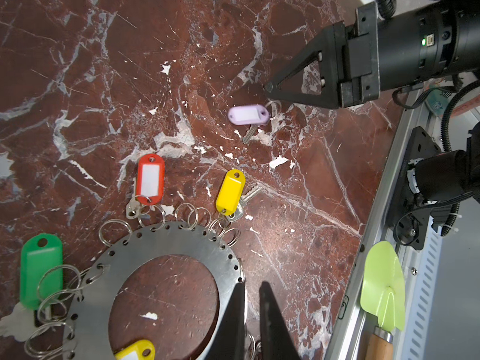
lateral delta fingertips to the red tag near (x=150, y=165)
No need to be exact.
9 centimeters left.
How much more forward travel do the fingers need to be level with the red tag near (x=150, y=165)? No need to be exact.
Approximately 11 centimeters.
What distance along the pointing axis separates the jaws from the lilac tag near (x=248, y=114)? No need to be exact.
Approximately 18 centimeters.
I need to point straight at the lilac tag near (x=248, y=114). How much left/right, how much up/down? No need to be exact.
0 centimeters left, 4 centimeters up.
